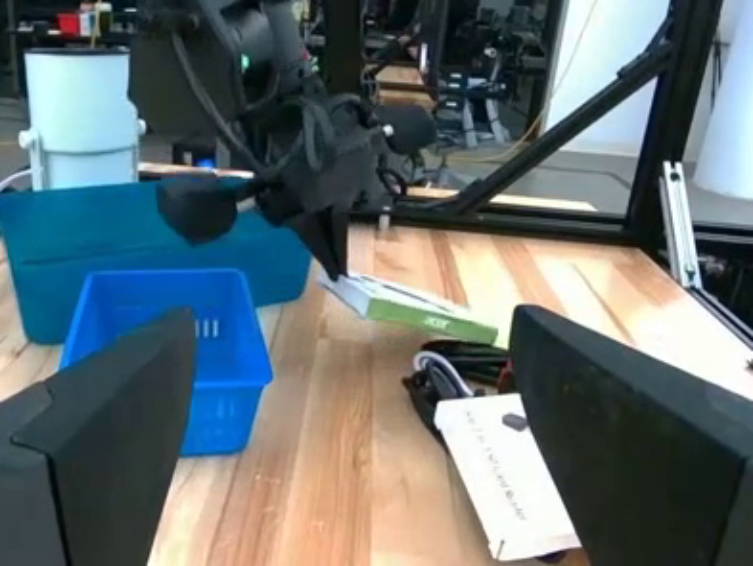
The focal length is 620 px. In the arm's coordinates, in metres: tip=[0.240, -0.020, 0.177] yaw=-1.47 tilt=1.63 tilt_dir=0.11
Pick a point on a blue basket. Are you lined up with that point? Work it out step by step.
Blue basket: pixel (127, 298)
Where the gripper would land if it went straight down: below the picture
Gap right in the picture ≈ -0.129 m
Gap up in the picture ≈ 0.320 m
Picture right, in the arm's axes = (cos(yaw), sin(yaw)) = (cos(-1.47), sin(-1.47)) = (0.101, -0.995)
Picture up, in the arm's axes = (-sin(yaw), cos(yaw)) = (0.995, 0.101)
Move = gap right * picture right + gap up * picture up = -0.129 * (0.101, -0.995) + 0.320 * (0.995, 0.101) = (0.305, 0.161) m
Target = tip + move = (0.240, -0.020) + (0.305, 0.161) = (0.545, 0.141) m
Length of the move = sqrt(0.305^2 + 0.161^2) = 0.345 m
Lined up (within 0.02 m)? 0.345 >= 0.02, so no
